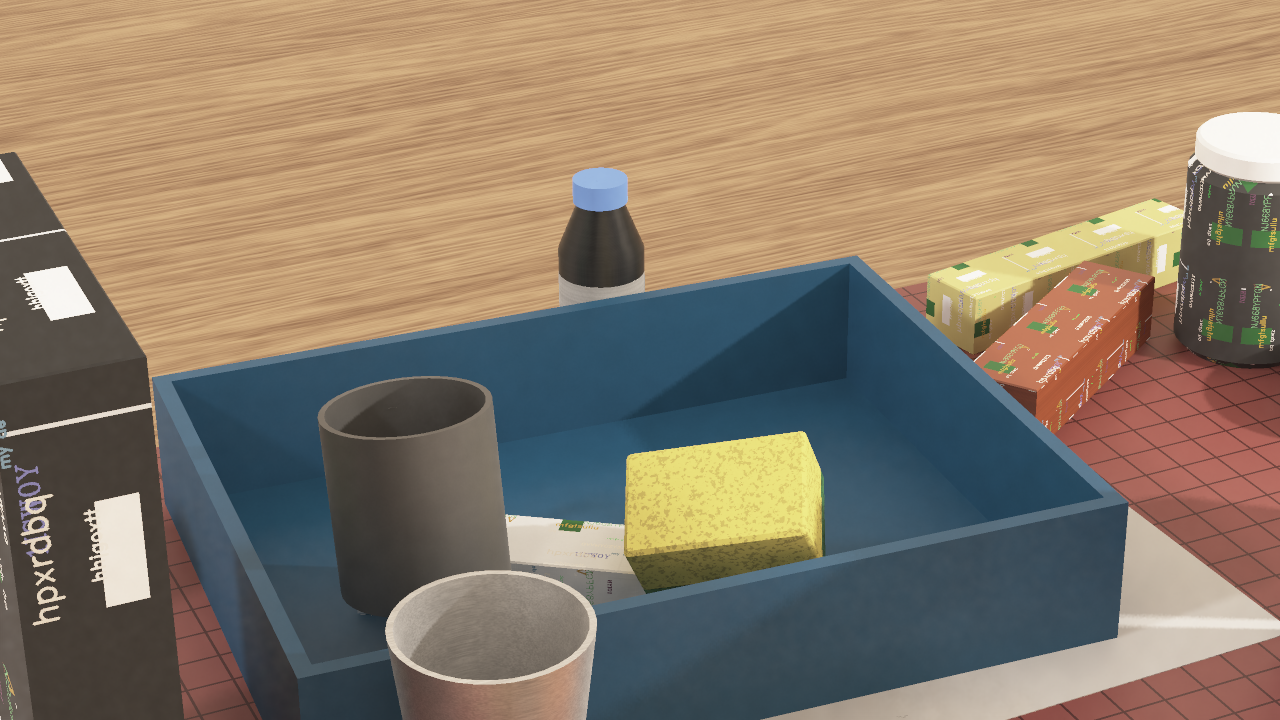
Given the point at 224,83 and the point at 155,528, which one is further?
the point at 224,83

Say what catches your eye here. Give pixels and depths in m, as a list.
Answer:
- box [1072,341]: 1.483 m

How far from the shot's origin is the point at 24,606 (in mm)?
930

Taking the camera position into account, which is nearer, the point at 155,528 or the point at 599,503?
the point at 155,528

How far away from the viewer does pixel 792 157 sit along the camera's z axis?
393.1 centimetres

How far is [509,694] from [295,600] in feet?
0.93

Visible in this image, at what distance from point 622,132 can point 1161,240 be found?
244.1 centimetres

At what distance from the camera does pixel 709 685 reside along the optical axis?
1.21 meters

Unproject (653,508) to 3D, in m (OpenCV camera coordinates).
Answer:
(0.006, 0.069, 1.247)

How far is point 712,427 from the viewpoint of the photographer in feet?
4.84

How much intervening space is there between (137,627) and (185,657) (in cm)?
33.4

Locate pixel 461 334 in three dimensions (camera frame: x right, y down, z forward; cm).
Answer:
(-9.5, -1.4, 142.5)

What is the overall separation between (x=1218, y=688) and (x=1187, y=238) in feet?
1.19

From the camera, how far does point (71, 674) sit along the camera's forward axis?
0.95 meters

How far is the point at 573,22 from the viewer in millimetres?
4463

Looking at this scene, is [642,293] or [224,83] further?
[224,83]

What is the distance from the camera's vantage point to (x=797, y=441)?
124.6 centimetres

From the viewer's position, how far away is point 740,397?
150.7 cm
